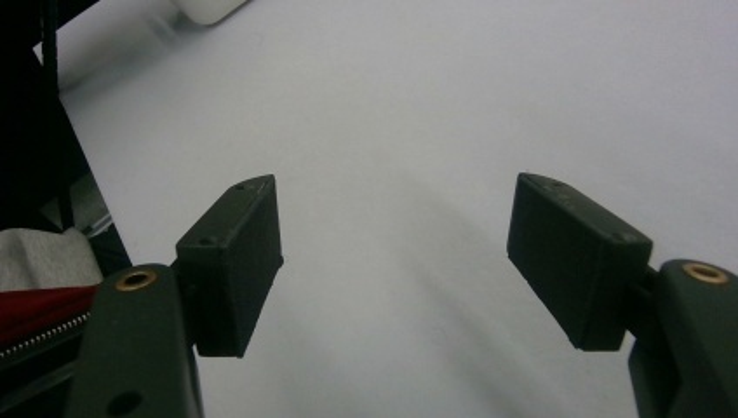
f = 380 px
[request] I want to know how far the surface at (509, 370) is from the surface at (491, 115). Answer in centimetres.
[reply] Roughly 13.1 centimetres.
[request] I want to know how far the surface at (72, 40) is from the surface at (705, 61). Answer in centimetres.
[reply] Roughly 56.7 centimetres.
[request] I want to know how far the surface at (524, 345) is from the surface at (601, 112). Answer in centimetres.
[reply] Roughly 12.5 centimetres.
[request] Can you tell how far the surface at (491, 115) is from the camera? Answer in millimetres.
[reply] Roughly 208 millimetres.
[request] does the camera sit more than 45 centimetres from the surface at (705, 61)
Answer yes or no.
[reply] No.
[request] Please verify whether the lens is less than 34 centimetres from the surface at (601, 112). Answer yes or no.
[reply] Yes.
